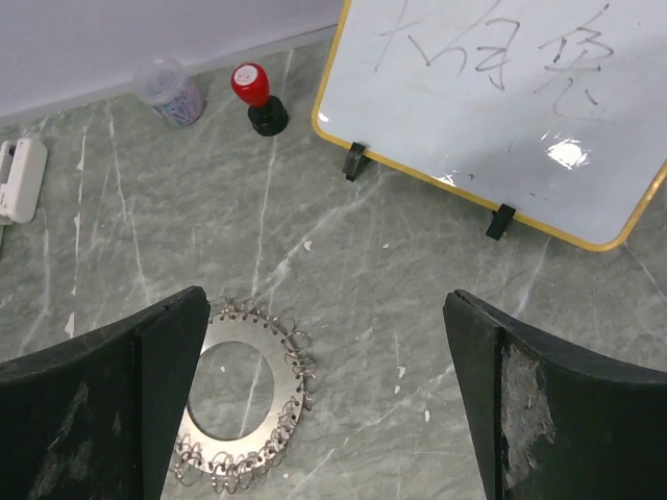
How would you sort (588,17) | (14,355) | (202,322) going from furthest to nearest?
(14,355)
(588,17)
(202,322)

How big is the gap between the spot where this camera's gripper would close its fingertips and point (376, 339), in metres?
0.23

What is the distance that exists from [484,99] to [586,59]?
7.7 cm

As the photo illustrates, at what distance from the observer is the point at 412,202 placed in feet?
1.32

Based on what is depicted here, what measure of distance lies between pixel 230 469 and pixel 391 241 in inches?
9.74

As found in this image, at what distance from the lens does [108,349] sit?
9.0 centimetres

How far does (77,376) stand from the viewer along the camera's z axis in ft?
0.25

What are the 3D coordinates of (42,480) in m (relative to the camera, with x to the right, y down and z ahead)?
(-0.051, 0.040, 0.070)

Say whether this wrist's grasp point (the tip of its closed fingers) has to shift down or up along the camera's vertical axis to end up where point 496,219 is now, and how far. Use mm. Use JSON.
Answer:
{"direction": "up", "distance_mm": 41}

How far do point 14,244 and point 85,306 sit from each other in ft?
0.44

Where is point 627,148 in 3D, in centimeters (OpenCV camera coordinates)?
(21.9, -7.6, 31.0)

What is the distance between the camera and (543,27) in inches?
12.46

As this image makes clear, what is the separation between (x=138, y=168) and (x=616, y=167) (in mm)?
477

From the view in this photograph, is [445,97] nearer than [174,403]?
No

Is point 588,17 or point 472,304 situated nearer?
point 472,304

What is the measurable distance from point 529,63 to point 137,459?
36.3cm

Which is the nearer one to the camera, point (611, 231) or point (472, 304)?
point (472, 304)

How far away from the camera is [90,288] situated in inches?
16.99

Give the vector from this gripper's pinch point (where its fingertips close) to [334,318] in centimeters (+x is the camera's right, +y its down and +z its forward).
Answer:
(-0.4, 4.9, 22.9)

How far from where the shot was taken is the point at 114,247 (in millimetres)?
442

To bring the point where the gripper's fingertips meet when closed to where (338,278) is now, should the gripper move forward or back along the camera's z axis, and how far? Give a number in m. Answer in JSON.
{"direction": "forward", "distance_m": 0.240}

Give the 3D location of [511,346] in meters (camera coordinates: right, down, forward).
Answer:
(0.038, 0.022, 0.092)

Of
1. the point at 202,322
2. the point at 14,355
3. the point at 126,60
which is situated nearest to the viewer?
the point at 202,322

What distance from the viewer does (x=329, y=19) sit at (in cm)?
49.9

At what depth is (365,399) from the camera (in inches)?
13.84

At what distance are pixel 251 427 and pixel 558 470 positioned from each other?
0.33 m

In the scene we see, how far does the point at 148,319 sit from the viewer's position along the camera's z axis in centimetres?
11.1
